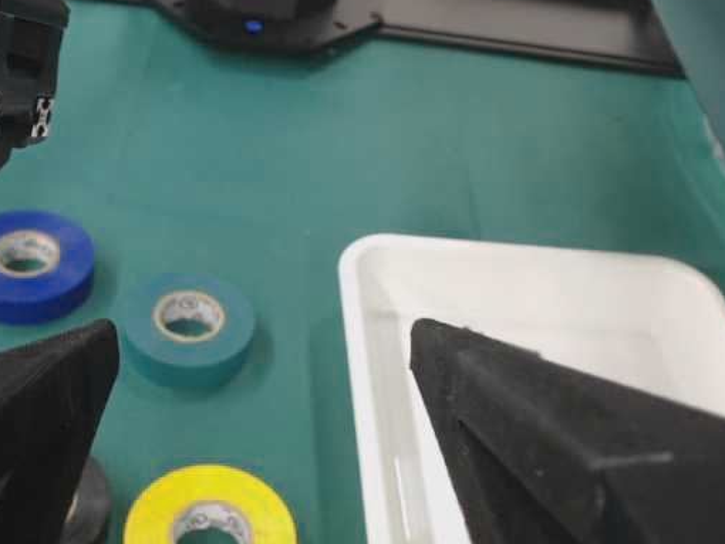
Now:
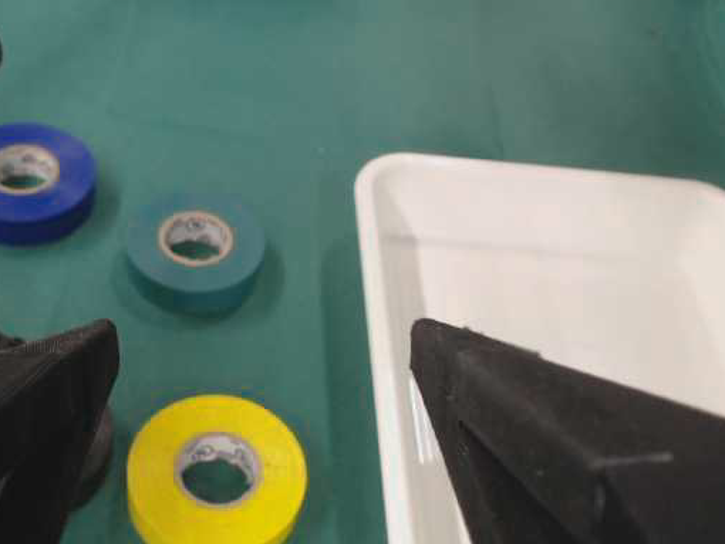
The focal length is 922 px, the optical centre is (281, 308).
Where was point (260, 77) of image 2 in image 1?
[250, 164]
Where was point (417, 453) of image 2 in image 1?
[402, 520]
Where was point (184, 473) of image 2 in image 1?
[178, 541]
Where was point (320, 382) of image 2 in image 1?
[308, 453]
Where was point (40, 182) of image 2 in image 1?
[41, 265]
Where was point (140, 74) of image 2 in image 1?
[136, 163]
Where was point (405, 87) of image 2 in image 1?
[387, 172]
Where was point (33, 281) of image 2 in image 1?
hidden
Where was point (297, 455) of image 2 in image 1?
[287, 522]
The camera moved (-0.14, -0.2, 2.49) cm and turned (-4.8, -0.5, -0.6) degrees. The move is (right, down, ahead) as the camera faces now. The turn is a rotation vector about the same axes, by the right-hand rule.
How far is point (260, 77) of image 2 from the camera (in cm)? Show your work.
In image 1: (250, 164)
Lens distortion: small
Without the rotation = (250, 164) rotated by (4.8, 0.5, 0.6) degrees = (260, 83)
Parallax in y = 83 - 77 = 6 px, too small to triangulate
Depth ≈ 58.6 cm
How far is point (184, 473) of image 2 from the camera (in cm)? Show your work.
In image 1: (178, 541)
Lens distortion: small
Without the rotation = (178, 541) rotated by (4.8, 0.5, 0.6) degrees = (186, 459)
Parallax in y = 459 - 473 = -14 px
Pixels from centre = 459 - 308 = 151 px
Depth = (focal length × move down - pixels from centre × move ahead) / parallax = (922 × (-0.2) - 151 × 2.49) / (-14) = (-184.4 - 375.99) / (-14) = -560.39 / (-14) = 40.0 cm
